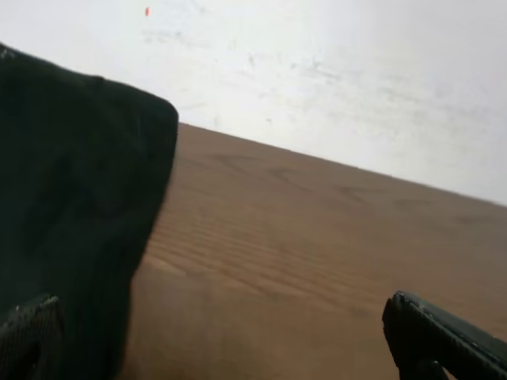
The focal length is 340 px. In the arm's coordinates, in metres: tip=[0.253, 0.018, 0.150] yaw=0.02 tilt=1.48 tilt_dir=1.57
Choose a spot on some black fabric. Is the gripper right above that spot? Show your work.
Black fabric: pixel (1, 201)
Spot straight below the gripper: below the picture
Gap right in the picture ≈ -0.147 m
Gap up in the picture ≈ 0.148 m
Picture right, in the arm's axes = (cos(yaw), sin(yaw)) = (cos(0.02), sin(0.02)) = (1.000, 0.020)
Picture up, in the arm's axes = (-sin(yaw), cos(yaw)) = (-0.020, 1.000)
Move = gap right * picture right + gap up * picture up = -0.147 * (1.000, 0.020) + 0.148 * (-0.020, 1.000) = (-0.150, 0.145) m
Goal = tip + move = (0.253, 0.018) + (-0.150, 0.145) = (0.103, 0.163) m
Distance to move = sqrt((-0.150)^2 + 0.145^2) = 0.209 m
Lined up (within 0.02 m)? 0.209 >= 0.02, so no
